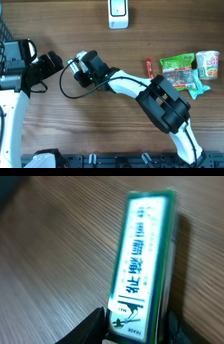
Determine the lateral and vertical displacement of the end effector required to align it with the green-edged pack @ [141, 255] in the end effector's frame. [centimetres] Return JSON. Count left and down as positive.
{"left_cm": -0.4, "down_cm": -3.8}
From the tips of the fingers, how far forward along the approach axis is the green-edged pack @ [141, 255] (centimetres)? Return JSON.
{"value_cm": 0.6}
